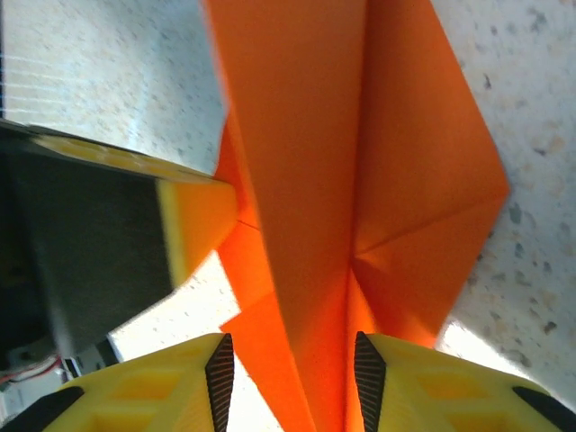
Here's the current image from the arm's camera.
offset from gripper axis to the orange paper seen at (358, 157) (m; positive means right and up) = [0.021, 0.039]
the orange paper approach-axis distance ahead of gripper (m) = 0.045
